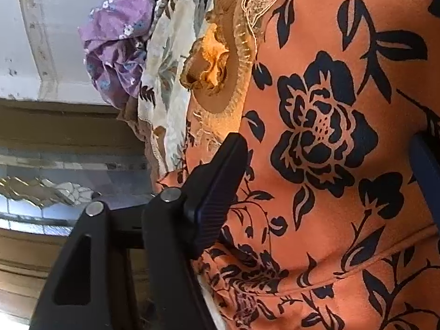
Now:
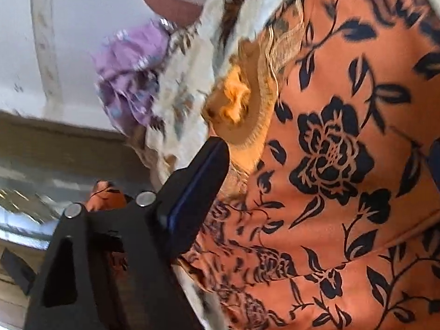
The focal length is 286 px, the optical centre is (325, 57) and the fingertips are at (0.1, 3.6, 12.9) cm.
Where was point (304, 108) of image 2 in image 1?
[285, 70]
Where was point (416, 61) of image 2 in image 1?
out of view
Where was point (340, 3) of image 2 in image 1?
out of view
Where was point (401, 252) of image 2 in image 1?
[407, 256]
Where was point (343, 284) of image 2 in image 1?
[335, 284]
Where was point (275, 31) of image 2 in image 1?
out of view
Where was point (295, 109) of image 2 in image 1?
[274, 71]
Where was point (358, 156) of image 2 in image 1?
[356, 130]
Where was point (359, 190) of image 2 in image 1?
[356, 177]
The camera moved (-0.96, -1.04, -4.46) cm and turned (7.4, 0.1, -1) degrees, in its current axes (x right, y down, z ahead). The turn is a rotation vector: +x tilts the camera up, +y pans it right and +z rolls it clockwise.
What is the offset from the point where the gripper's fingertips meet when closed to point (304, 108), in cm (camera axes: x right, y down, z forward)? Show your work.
In image 1: (285, 70)
Lens distortion: small
Without the rotation = (285, 70) rotated by (-7.4, -0.1, 1) degrees = (283, 107)
Parallax in x = 283 - 304 = -21 px
Pixels from centre = 283 - 325 = -42 px
Depth = (focal length * move right - pixels from centre * move ahead) / parallax = (286 * (-0.96) - (-42) * (-4.46)) / (-21) = (-274.56 - 187.32) / (-21) = -461.88 / (-21) = 22.0 cm
Right of the camera = (x - centre x) * depth / focal length = (304 - 325) * 22.0 / 286 = -1.6 cm
Down from the camera = (y - centre y) * depth / focal length = (108 - 57) * 22.0 / 286 = 3.9 cm
From the fingertips = (right, down, depth) - fingertips = (-1.6, 3.9, 22.0) - (0.1, 3.6, 12.9) = (-1.7, 0.3, 9.1) cm
Would closing now pinch that exact spot? no
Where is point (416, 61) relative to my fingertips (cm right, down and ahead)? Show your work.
In image 1: out of view, so can't triangulate
Estimated depth: about 14.4 cm
Right of the camera: about 4.8 cm
Down from the camera: about 0.2 cm
From the fingertips = (right, down, depth) - fingertips = (4.8, 0.2, 14.4) - (0.1, 3.6, 12.9) = (4.7, -3.4, 1.5) cm
Would closing now pinch that exact spot? no
